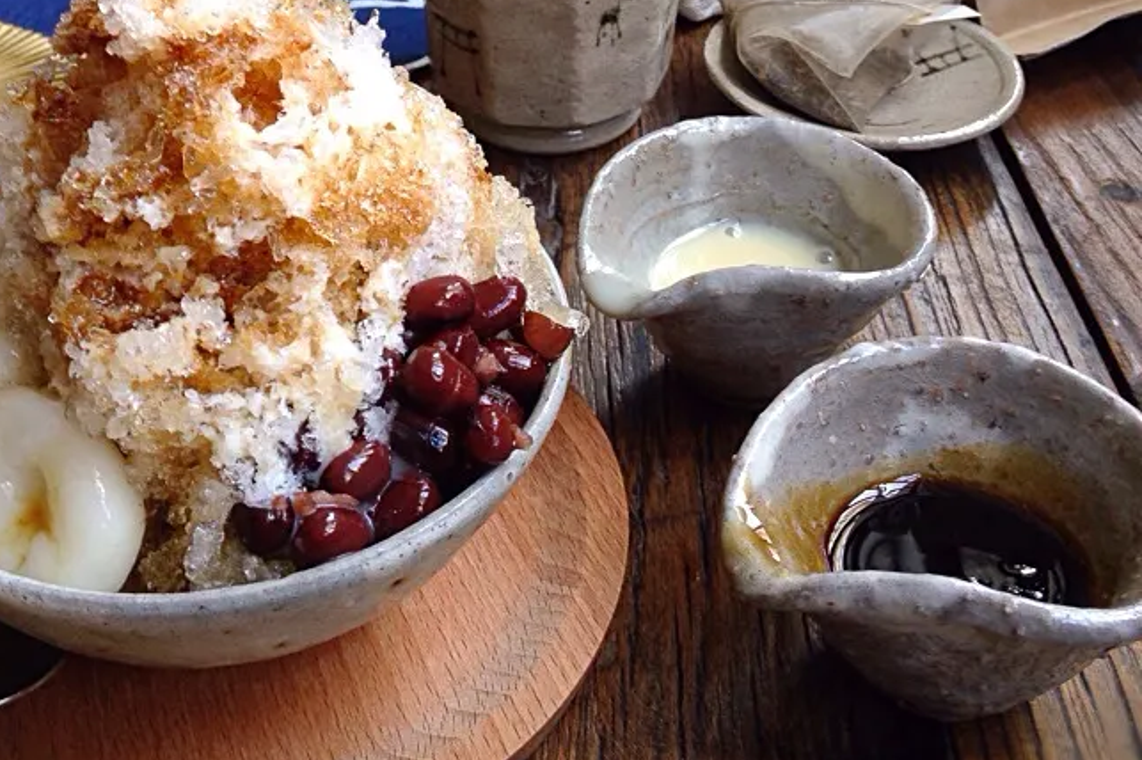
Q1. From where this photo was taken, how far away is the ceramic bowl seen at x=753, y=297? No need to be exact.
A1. ~47 cm

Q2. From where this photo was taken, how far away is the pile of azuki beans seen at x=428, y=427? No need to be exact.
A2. ~43 cm

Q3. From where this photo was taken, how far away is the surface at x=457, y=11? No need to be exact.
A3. ~57 cm

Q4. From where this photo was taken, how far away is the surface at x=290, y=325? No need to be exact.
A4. ~43 cm

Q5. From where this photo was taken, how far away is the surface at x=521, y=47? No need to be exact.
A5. ~56 cm

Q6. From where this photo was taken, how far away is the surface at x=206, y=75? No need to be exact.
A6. ~44 cm

